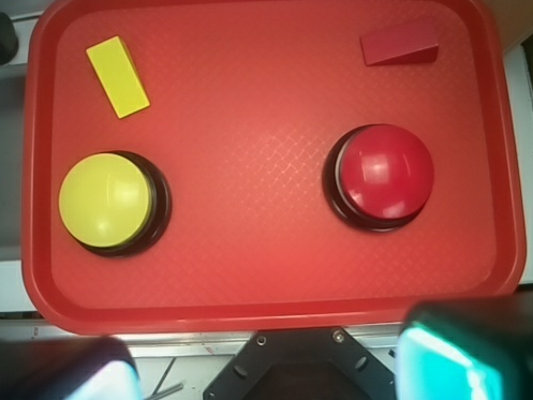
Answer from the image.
**Question:** Suppose the picture is shown in a mirror. Does the red wedge then appear on the right?
Options: yes | no
**Answer:** no

**Question:** If fog creeps into the image from the top edge, which of the red wedge or the red button at pixel (383, 173) is swallowed first?
Options: the red wedge | the red button
**Answer:** the red wedge

